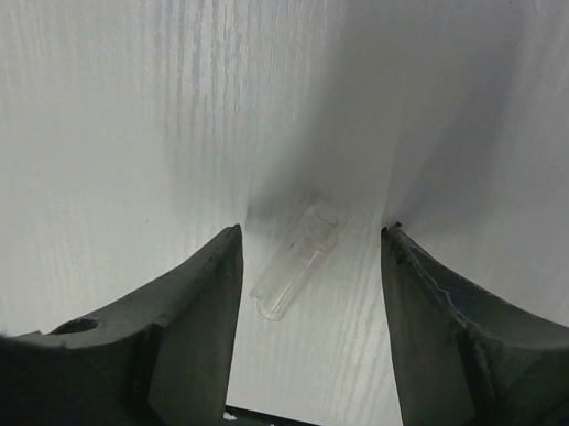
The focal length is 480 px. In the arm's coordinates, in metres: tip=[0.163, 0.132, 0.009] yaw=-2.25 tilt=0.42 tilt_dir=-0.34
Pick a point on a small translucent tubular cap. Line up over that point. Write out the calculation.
Small translucent tubular cap: pixel (309, 243)
Where the gripper would land: (313, 225)
Error right in the picture ≈ -0.002 m
Error up in the picture ≈ -0.008 m
Picture right, in the arm's axes = (cos(yaw), sin(yaw)) = (cos(-2.25), sin(-2.25)) = (-0.628, -0.778)
Picture up, in the arm's axes = (-sin(yaw), cos(yaw)) = (0.778, -0.628)
Move = error right * picture right + error up * picture up = -0.002 * (-0.628, -0.778) + (-0.008) * (0.778, -0.628) = (-0.005, 0.007) m
New position = tip + move = (0.163, 0.132) + (-0.005, 0.007) = (0.158, 0.139) m
Length of the move = sqrt((-0.005)^2 + 0.007^2) = 0.009 m
Lined up before the move (within 0.02 m)? 0.009 < 0.02, so yes
